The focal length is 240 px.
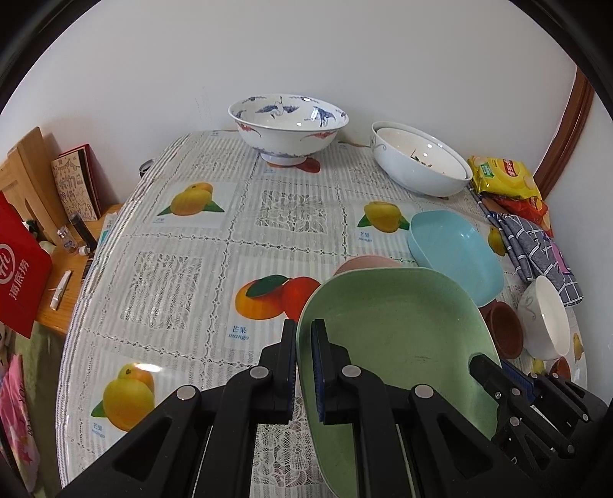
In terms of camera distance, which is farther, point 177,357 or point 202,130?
point 202,130

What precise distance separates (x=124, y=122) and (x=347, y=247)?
544mm

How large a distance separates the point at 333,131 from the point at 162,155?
0.978 ft

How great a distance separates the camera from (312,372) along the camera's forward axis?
105 mm

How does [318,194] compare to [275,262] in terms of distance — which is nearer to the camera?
[275,262]

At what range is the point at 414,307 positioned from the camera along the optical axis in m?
0.151

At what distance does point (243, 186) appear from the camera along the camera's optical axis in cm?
29.3

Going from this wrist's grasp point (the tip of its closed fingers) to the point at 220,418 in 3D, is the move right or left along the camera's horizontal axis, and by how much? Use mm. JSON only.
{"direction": "left", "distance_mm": 23}

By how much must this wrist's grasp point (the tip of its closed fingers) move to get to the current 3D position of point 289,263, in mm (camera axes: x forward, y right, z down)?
(102, -13, -37)

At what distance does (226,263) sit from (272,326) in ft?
0.257

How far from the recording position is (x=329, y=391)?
0.073 metres

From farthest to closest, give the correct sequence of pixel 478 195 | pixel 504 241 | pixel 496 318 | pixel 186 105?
1. pixel 478 195
2. pixel 186 105
3. pixel 504 241
4. pixel 496 318

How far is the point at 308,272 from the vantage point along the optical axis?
0.756 ft

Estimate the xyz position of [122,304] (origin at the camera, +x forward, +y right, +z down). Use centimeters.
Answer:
(18.0, -17.7, 3.7)

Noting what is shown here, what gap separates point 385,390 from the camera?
67 millimetres

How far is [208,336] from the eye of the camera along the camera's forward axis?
0.180 m

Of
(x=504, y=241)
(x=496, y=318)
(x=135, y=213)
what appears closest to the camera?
(x=496, y=318)

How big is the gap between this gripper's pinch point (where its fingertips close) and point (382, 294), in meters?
0.056

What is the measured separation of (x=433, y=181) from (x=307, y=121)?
0.238m

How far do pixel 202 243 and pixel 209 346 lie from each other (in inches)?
4.37

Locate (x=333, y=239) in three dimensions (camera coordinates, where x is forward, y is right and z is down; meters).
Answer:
(0.258, 0.034, -0.030)

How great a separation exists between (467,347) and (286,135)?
0.289 m

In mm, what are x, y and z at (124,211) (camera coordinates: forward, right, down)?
(248, -244, -76)

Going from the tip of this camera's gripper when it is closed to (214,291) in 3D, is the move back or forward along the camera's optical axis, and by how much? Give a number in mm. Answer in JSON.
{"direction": "forward", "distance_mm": 74}

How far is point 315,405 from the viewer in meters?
0.094

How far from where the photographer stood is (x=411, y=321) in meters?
0.147
